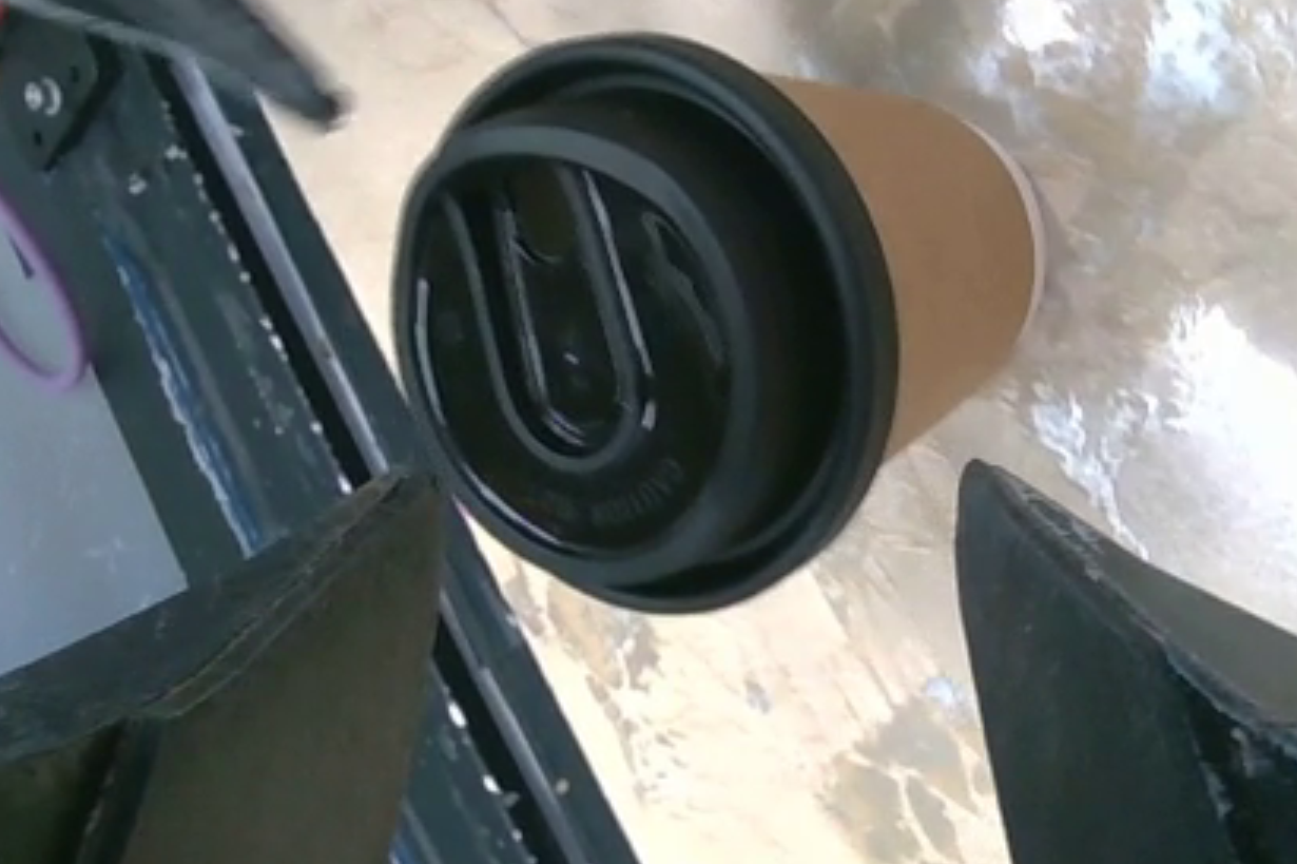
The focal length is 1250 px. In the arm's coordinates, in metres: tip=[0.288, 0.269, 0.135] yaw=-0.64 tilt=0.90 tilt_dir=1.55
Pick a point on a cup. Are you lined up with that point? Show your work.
Cup: pixel (697, 283)
Spot straight below the gripper: (800, 448)
Offset right in the picture ≈ -0.013 m
Offset up in the picture ≈ 0.022 m
Picture right, in the arm's axes = (cos(yaw), sin(yaw)) = (cos(-0.64), sin(-0.64)) = (0.802, -0.597)
Picture up, in the arm's axes = (-sin(yaw), cos(yaw)) = (0.597, 0.802)
Move = offset right × picture right + offset up × picture up = -0.013 × (0.802, -0.597) + 0.022 × (0.597, 0.802) = (0.003, 0.025) m
Goal = tip + move = (0.288, 0.269) + (0.003, 0.025) = (0.291, 0.294) m
Distance to move = √(0.003² + 0.025²) = 0.025 m
Lined up (within 0.02 m)? 0.025 ≥ 0.02, so no
